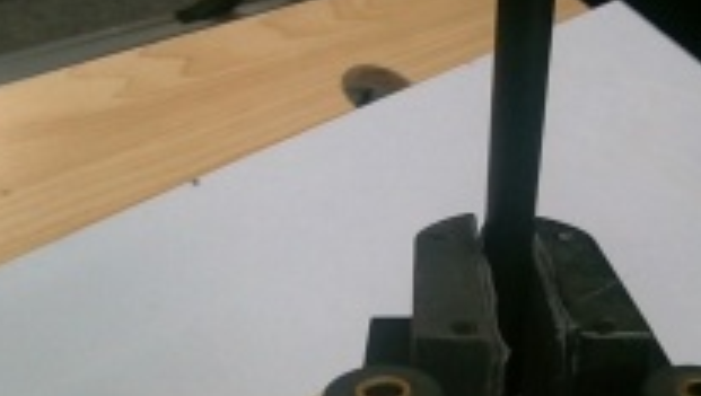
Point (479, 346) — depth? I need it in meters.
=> 0.077 meters.
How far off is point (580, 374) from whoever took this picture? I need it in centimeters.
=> That's 7.6 centimeters.
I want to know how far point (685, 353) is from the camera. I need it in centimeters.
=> Maybe 33.6 centimeters.
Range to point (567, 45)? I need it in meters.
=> 0.498 meters from the camera.
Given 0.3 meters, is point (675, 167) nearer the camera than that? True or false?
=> false
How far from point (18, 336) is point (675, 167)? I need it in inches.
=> It's about 14.4 inches.
